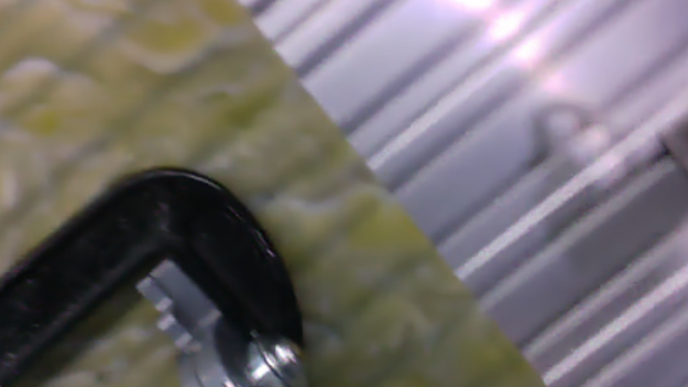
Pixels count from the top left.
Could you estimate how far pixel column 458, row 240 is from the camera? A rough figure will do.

41 cm

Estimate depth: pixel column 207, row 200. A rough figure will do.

38 cm

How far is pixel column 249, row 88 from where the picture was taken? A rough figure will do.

39 cm

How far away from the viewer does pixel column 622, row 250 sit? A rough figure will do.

42 cm

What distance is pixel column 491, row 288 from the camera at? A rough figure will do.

41 cm

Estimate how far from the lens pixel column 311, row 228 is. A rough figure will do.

40 cm

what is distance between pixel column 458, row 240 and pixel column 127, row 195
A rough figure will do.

17 cm

